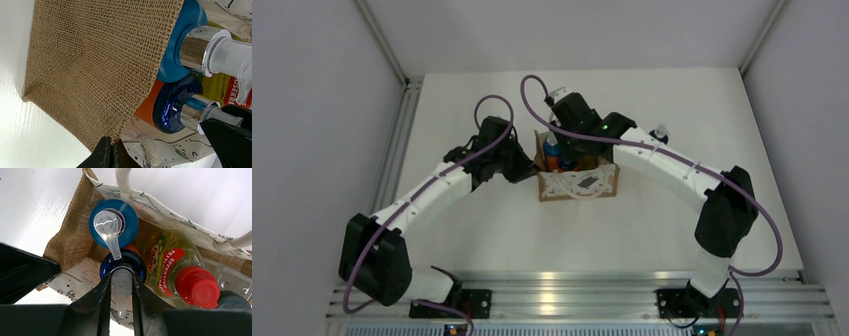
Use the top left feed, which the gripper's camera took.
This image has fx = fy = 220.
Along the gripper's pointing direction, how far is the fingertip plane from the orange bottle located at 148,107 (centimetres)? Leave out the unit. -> 3.8
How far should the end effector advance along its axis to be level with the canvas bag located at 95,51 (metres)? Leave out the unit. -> 0.044
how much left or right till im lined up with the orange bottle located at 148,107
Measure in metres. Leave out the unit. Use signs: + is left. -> -0.030
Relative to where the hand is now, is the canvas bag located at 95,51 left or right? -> left
